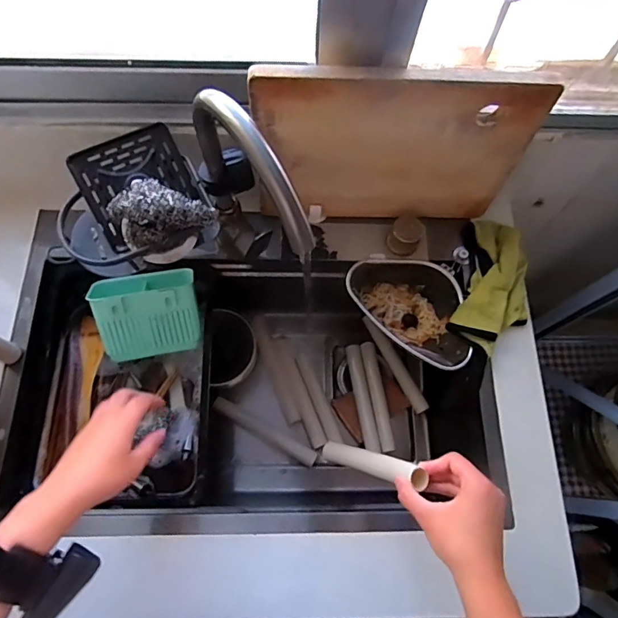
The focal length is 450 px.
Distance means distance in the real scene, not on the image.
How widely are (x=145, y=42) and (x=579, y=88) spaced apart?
88.1 cm

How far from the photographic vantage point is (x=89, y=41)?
0.940m

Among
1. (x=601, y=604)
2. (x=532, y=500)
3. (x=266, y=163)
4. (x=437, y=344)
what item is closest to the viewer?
(x=266, y=163)

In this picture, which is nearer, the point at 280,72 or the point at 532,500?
the point at 280,72

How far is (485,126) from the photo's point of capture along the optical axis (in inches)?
21.63

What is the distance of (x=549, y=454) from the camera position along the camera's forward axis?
607mm

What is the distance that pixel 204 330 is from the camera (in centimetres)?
68.4

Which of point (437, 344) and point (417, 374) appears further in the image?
point (417, 374)

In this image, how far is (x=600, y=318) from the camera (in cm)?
101.7

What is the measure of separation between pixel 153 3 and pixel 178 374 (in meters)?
0.784

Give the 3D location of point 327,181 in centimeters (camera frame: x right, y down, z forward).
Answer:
(2.6, -17.9, 63.6)

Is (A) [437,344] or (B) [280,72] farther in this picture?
(A) [437,344]

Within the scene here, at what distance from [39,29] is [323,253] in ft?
2.433

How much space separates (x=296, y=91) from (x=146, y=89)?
209mm

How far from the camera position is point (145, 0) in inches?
36.72

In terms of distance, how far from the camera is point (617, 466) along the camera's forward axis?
2.890 ft

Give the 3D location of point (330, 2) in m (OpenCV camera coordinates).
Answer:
(0.021, -0.304, 0.448)

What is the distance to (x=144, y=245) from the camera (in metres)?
0.516

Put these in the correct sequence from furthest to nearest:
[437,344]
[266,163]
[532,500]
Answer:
[437,344]
[532,500]
[266,163]

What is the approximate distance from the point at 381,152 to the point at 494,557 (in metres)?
0.470

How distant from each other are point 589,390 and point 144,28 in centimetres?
122.6

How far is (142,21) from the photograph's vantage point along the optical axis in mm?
966

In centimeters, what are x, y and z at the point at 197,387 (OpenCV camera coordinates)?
(-16.4, 11.5, 66.5)
